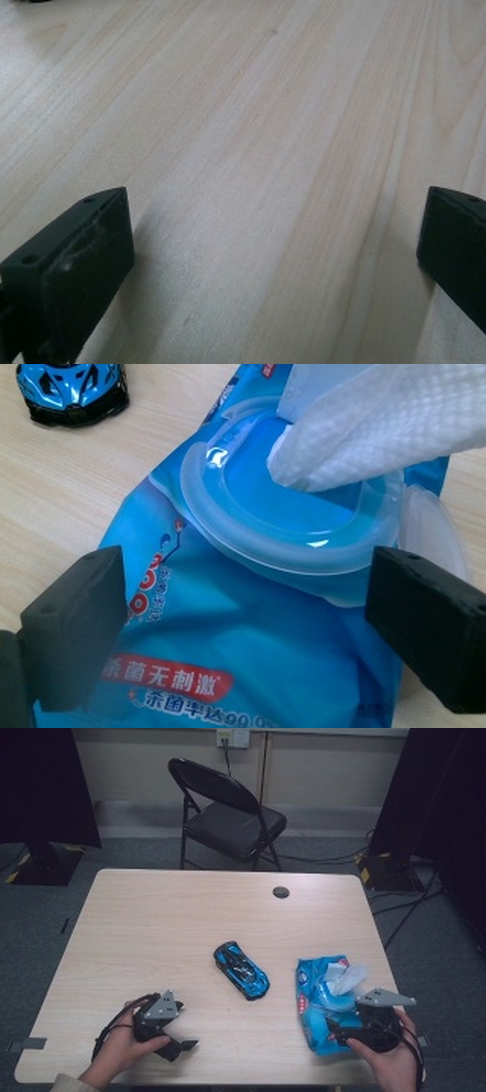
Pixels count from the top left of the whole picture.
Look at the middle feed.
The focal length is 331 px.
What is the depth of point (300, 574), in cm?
13.1
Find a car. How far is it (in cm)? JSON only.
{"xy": [73, 390], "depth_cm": 20.7}
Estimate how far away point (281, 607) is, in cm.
12.5
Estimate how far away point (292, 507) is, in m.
0.140
